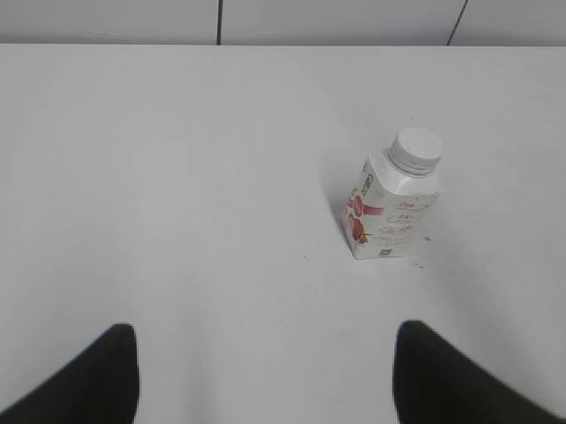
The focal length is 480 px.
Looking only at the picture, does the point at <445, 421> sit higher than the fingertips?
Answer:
No
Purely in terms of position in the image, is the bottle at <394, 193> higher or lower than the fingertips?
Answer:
Higher
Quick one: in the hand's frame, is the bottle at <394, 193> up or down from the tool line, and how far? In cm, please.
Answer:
Down by 3.7 cm
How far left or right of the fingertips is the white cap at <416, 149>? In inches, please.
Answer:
Right by 4.4 in
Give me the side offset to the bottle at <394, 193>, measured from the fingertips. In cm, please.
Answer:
Right by 10.1 cm
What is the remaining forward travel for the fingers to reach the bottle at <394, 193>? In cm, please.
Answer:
24.6 cm
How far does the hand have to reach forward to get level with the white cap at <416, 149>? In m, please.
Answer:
0.244 m
